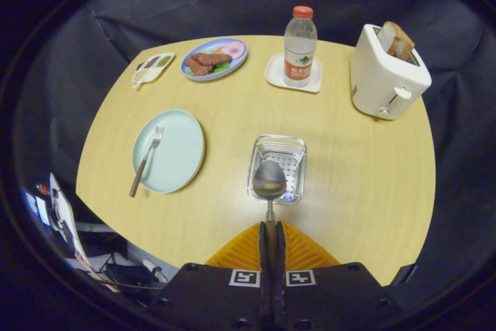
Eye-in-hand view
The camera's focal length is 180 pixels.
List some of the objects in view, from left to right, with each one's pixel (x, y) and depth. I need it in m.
1. light green plate: [178, 156]; 0.343 m
2. brown meat steak: [198, 69]; 0.393 m
3. blue oval plate: [209, 46]; 0.444 m
4. brown meat steak: [211, 59]; 0.394 m
5. white square plate: [274, 72]; 0.403 m
6. plastic water bottle: [300, 34]; 0.227 m
7. white toaster: [383, 85]; 0.240 m

